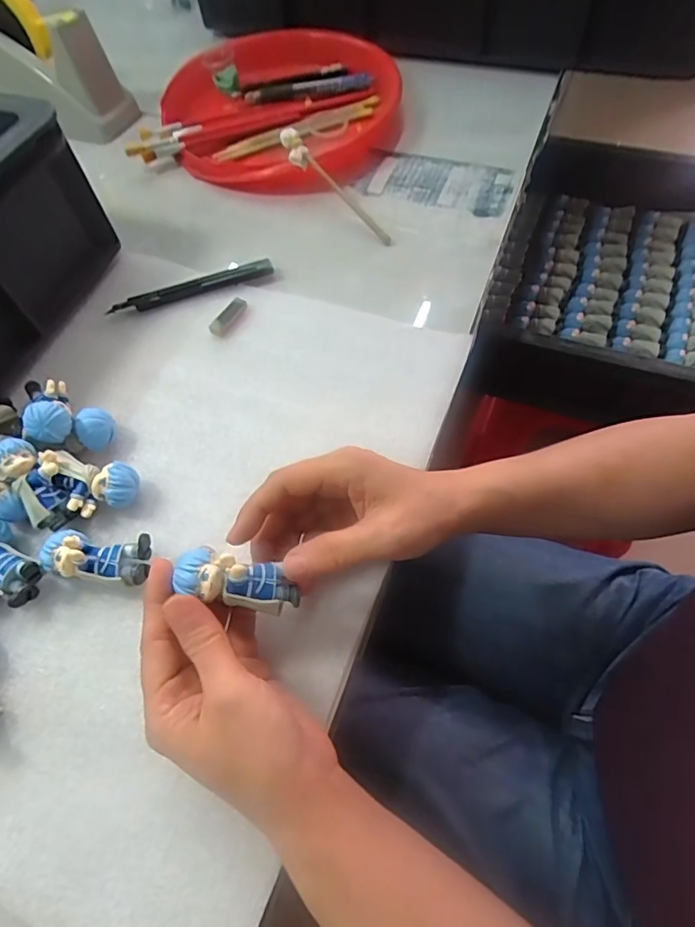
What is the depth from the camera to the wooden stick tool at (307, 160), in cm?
45.9
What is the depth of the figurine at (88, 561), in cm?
30.6
